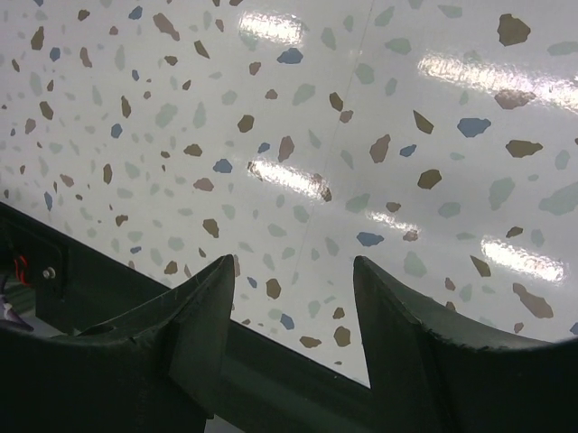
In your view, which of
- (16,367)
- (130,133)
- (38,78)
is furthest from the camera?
(38,78)

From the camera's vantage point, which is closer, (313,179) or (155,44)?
(313,179)

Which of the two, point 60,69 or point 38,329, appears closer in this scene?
point 60,69

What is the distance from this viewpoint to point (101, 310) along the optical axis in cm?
39.7

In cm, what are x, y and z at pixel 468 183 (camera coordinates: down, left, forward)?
(-2.5, -11.3, 23.3)

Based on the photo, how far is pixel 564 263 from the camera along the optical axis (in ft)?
0.730

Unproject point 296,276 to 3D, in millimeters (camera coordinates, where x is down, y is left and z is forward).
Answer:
(45, 0, 297)

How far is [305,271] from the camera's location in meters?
0.293

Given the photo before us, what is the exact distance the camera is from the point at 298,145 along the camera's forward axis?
0.270 meters

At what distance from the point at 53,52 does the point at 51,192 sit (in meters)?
0.145

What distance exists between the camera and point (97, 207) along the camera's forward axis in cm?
36.8

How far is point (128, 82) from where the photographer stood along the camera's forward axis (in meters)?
0.316

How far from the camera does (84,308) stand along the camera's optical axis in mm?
407

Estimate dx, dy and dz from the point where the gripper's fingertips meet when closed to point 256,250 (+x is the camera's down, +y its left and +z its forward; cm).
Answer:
(0.6, 3.2, 15.7)

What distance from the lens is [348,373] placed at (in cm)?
30.0

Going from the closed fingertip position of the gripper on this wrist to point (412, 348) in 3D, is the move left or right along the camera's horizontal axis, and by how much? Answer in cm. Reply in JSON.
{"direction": "right", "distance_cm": 2.6}

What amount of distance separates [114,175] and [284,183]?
0.183 metres

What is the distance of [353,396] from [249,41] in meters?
0.299

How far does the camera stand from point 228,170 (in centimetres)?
29.9

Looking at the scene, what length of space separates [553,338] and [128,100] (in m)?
0.385

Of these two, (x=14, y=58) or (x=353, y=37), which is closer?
(x=353, y=37)

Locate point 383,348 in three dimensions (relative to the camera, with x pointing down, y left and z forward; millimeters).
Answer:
(35, -24, 99)

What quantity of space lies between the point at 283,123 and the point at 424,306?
20.9 centimetres

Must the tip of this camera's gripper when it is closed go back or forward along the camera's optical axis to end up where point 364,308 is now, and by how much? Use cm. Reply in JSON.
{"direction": "back", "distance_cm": 2.4}

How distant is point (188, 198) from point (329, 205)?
13.2 cm

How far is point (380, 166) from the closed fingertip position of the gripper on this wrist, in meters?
0.132

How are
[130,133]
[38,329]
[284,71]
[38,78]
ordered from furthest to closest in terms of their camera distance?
[38,329] → [38,78] → [130,133] → [284,71]
